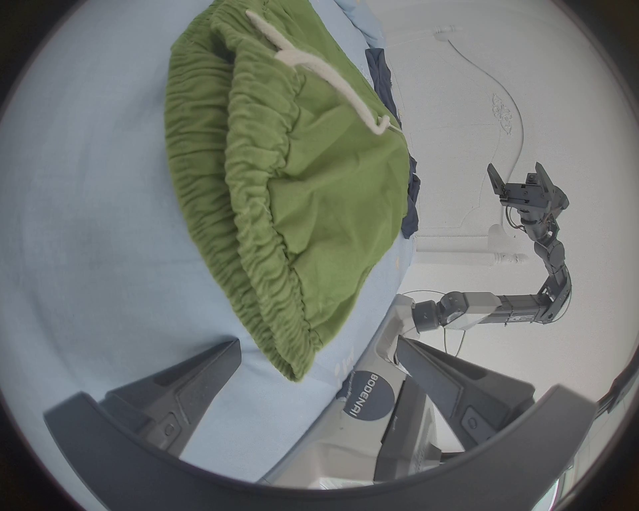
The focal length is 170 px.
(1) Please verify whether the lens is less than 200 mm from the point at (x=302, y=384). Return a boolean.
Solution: true
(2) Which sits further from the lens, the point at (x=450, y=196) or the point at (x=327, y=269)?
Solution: the point at (x=450, y=196)
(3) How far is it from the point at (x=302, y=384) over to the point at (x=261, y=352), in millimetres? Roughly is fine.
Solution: about 60 mm
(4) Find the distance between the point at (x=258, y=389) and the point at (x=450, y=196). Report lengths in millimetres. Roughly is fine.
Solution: about 944 mm
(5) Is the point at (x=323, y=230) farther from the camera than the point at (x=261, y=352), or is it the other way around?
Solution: the point at (x=323, y=230)
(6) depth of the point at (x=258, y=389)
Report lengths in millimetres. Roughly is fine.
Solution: about 87 mm
